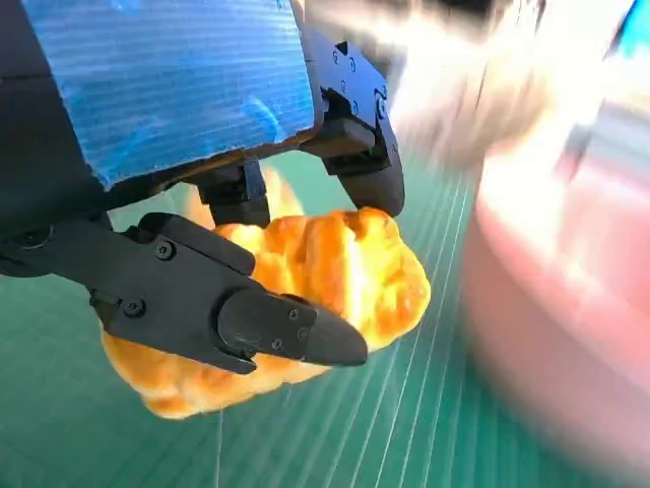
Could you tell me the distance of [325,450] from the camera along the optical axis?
0.541 ft

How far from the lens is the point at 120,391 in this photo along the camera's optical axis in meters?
0.16

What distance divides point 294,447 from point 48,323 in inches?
4.85

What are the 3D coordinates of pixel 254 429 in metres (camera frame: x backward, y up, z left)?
(-0.165, -0.076, 0.029)

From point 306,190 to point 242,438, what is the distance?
0.21m

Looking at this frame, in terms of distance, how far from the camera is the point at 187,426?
15.9 centimetres

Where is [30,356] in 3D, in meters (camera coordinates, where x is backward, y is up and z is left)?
(-0.165, -0.046, 0.123)

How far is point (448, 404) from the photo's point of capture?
19.8 centimetres

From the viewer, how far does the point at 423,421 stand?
0.19m

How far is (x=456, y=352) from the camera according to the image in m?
0.23

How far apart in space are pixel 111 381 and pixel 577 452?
0.721 feet

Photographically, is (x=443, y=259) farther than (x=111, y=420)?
Yes

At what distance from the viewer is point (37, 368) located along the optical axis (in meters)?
0.16

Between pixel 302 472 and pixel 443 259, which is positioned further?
pixel 443 259

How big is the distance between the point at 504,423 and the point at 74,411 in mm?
193

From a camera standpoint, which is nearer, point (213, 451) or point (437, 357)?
point (213, 451)

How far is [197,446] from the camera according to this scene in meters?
0.15
